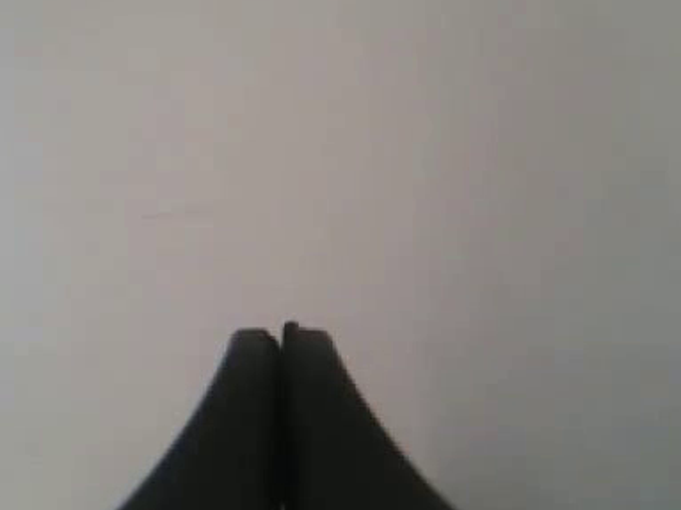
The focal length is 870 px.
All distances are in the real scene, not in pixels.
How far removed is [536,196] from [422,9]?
97 millimetres

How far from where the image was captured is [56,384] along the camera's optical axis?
0.761ft

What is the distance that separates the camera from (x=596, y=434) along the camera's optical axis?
0.228 m

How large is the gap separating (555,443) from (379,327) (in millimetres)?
52

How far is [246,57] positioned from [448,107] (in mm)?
76

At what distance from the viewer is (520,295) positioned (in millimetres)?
252

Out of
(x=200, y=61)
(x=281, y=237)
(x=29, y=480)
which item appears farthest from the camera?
(x=200, y=61)

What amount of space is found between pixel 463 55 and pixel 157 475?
0.255 m

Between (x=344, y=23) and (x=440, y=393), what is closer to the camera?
(x=440, y=393)

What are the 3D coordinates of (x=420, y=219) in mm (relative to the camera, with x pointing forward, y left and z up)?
(268, -24, 11)

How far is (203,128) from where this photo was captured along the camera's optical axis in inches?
11.45

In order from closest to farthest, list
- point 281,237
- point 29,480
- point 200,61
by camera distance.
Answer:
point 29,480 < point 281,237 < point 200,61

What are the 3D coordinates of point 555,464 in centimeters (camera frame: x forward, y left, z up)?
(22.3, -5.1, -4.9)

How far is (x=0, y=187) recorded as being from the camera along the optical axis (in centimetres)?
27.3

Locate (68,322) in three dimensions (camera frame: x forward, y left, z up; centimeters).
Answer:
(24.4, 7.6, -1.9)

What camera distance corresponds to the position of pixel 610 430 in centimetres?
22.9

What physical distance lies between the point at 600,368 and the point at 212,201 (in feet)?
0.395

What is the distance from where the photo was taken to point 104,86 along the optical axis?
0.993 feet

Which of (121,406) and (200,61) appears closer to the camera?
(121,406)

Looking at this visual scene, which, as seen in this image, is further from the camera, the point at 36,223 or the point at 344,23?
the point at 344,23

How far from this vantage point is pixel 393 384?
234 millimetres

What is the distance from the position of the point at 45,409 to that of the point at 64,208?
0.224 feet

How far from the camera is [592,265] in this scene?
0.259 meters
